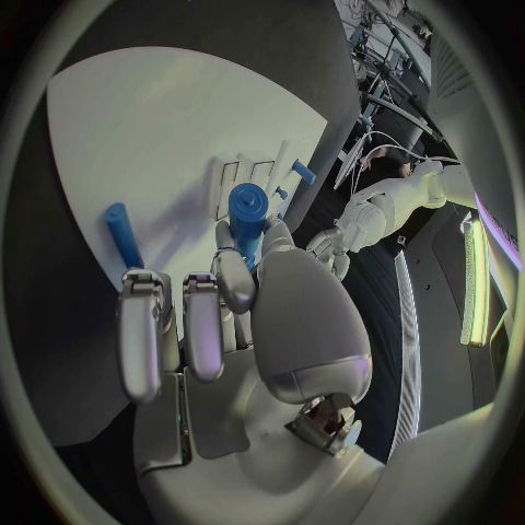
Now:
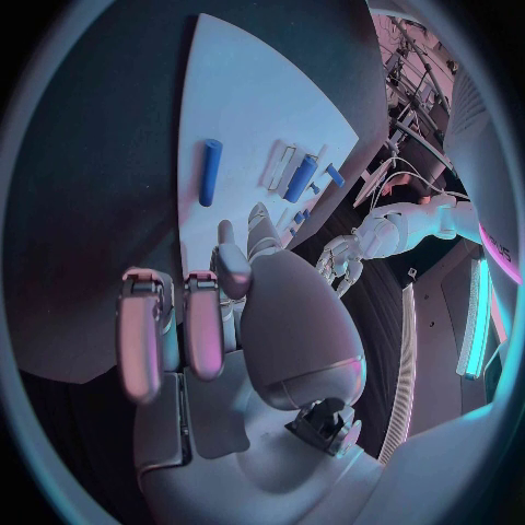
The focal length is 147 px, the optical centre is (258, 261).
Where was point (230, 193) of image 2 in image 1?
[169, 241]
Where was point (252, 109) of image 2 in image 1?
[157, 140]
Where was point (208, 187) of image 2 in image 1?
[129, 259]
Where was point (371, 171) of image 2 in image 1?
[347, 150]
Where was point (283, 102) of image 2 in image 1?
[204, 109]
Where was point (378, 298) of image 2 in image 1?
[372, 274]
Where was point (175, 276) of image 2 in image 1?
hidden
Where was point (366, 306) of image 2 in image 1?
[361, 286]
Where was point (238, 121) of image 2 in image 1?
[144, 164]
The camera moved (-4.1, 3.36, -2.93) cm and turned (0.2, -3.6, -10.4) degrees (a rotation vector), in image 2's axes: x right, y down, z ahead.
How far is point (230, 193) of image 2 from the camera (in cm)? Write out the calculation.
Same point in image 1: (169, 241)
Lens distortion: too large to triangulate
Estimated depth ≈ 16.2 cm
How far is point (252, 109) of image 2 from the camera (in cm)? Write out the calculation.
Same point in image 1: (157, 140)
Lens distortion: too large to triangulate
Estimated depth ≈ 10.0 cm
